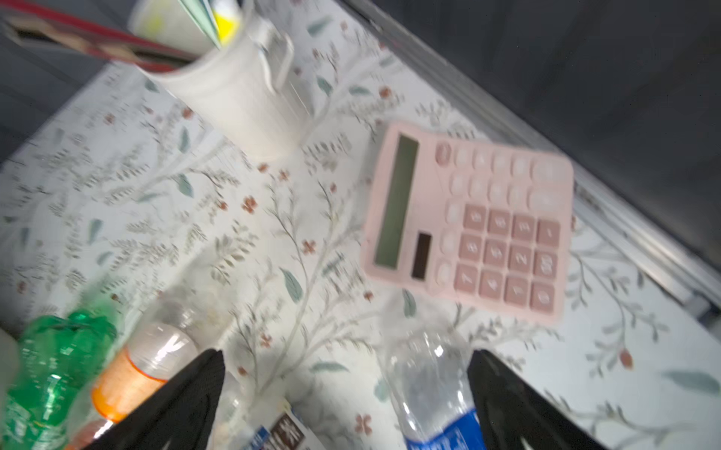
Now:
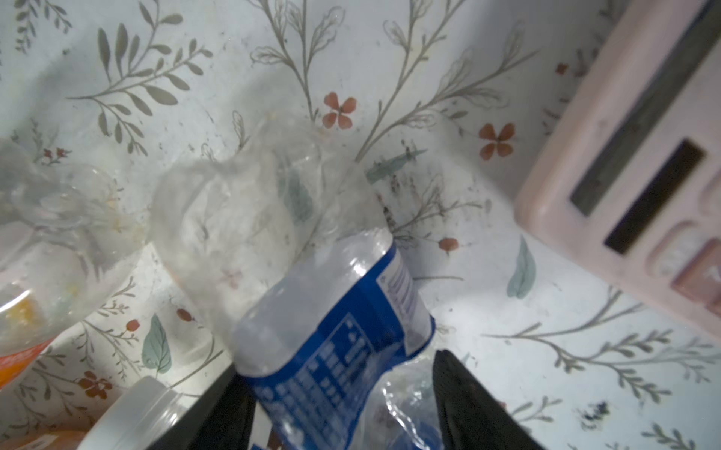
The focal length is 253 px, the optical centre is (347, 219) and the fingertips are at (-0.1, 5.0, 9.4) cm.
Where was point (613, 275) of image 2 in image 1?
[423, 288]
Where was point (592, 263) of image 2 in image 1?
[410, 286]
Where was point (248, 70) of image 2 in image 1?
[272, 239]
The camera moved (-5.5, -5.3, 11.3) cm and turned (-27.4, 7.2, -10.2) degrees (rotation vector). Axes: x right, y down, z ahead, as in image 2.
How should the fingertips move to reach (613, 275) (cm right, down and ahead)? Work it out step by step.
In image 1: (423, 288)
Lens distortion: small
Corrected for the turn = (423, 288) rotated by (27.4, -7.2, 10.2) degrees = (386, 174)
Disparity in x = 386 - 613 = -227 px
Pixels from centre = 386 - 347 = 39 px
Depth = (focal length * move right - pixels from centre * move ahead) / disparity = (253 * (-5.5) - 39 * 11.3) / (-227) = (-1391.5 - 440.7) / (-227) = -1832.2 / (-227) = 8.1 cm
Right of the camera = (x - centre x) * depth / focal length = (613 - 347) * 8.1 / 253 = 8.5 cm
Down from the camera = (y - centre y) * depth / focal length = (275 - 219) * 8.1 / 253 = 1.8 cm
Offset = (right, down, depth) - fingertips = (8.5, 1.8, 8.1) - (-0.1, 5.0, 9.4) = (8.6, -3.2, -1.3) cm
Between the fingers? no
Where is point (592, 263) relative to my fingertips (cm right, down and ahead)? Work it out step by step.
In image 1: (410, 286)
Lens distortion: small
Corrected for the turn = (410, 286) rotated by (27.4, -7.2, 10.2) degrees = (374, 170)
Disparity in x = 374 - 592 = -218 px
Pixels from centre = 374 - 347 = 27 px
Depth = (focal length * move right - pixels from centre * move ahead) / disparity = (253 * (-5.5) - 27 * 11.3) / (-218) = (-1391.5 - 305.1) / (-218) = -1696.6 / (-218) = 7.8 cm
Right of the camera = (x - centre x) * depth / focal length = (592 - 347) * 7.8 / 253 = 7.6 cm
Down from the camera = (y - centre y) * depth / focal length = (263 - 219) * 7.8 / 253 = 1.4 cm
Offset = (right, down, depth) - fingertips = (7.6, 1.4, 7.8) - (-0.1, 5.0, 9.4) = (7.7, -3.6, -1.6) cm
Between the fingers? no
